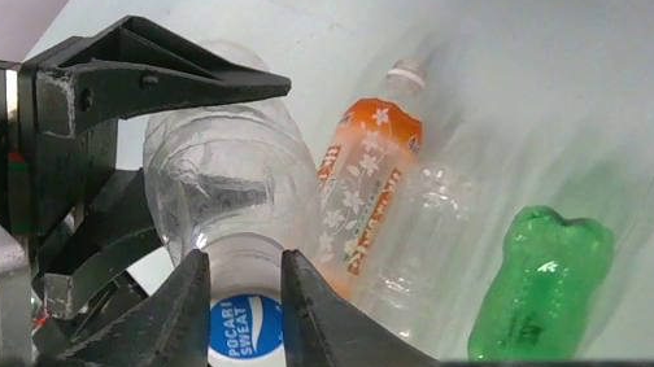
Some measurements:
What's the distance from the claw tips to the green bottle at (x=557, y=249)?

10.3 inches

